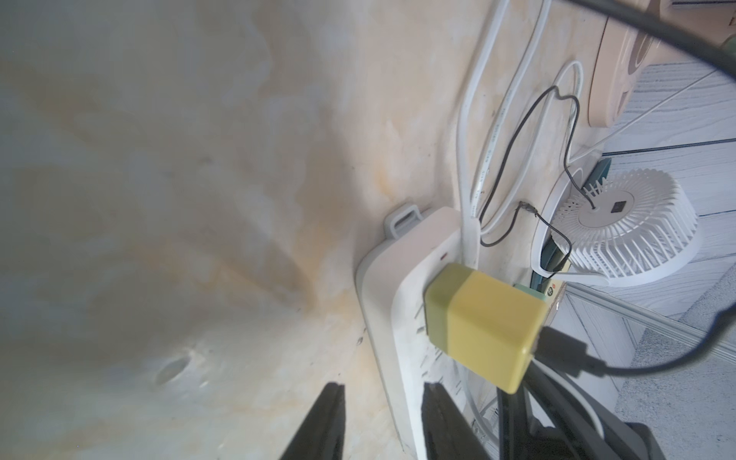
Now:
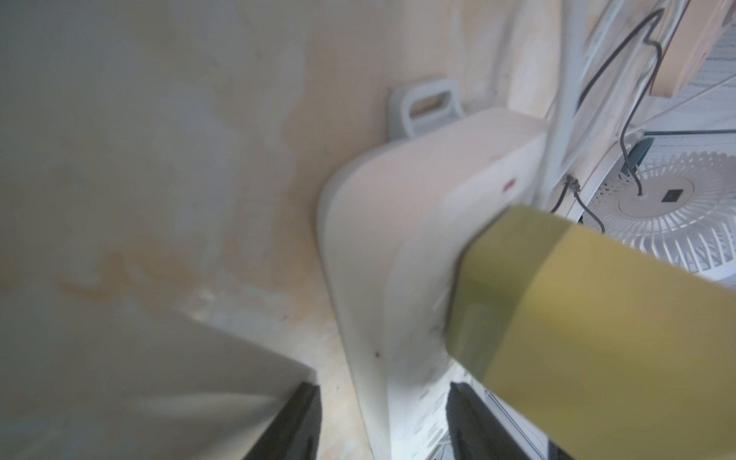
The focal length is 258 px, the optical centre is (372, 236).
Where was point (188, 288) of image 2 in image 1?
[244, 281]
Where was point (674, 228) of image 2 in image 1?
[622, 233]
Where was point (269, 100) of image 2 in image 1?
[285, 179]
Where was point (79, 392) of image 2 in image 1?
[190, 339]
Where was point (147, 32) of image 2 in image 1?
[237, 162]
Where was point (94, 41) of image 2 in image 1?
[219, 169]
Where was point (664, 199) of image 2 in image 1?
[612, 210]
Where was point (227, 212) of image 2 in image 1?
[265, 237]
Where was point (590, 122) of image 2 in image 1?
[527, 154]
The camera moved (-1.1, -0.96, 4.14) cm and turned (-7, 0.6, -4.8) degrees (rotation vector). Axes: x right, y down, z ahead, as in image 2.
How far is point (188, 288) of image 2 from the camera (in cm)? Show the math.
Match in image 1: (244, 281)
Lens distortion: small
Without the rotation = (244, 281) rotated by (7, -0.6, 4.8) degrees = (240, 238)
Disparity in x = 240 − 188 = 52 px
Pixels from centre = 240 − 372 = -132 px
Depth = (focal length × move right − pixels from centre × move ahead) / disparity = (258 × (-1.1) − (-132) × 4.14) / 52 = (-283.8 − (-546.48)) / 52 = 262.68 / 52 = 5.1 cm
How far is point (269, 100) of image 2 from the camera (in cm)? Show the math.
Match in image 1: (285, 179)
Lens distortion: small, but non-square pixels can throw off triangulation
Estimated depth ≈ 4.4 cm
